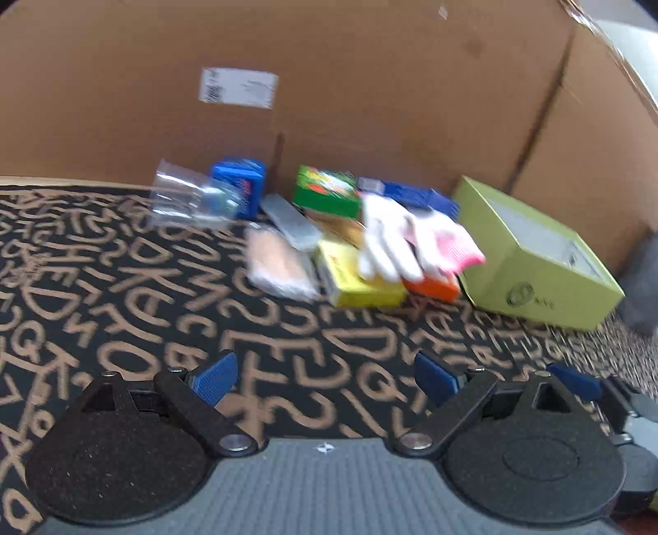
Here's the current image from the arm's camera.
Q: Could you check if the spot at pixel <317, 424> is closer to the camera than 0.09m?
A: No
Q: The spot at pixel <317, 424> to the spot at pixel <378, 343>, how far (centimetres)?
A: 8.7cm
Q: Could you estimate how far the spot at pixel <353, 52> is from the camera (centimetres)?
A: 26.0cm
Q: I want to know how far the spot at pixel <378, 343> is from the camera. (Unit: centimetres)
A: 22.9cm
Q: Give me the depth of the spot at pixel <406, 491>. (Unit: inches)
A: 1.8in
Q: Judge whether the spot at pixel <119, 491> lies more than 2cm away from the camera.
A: Yes
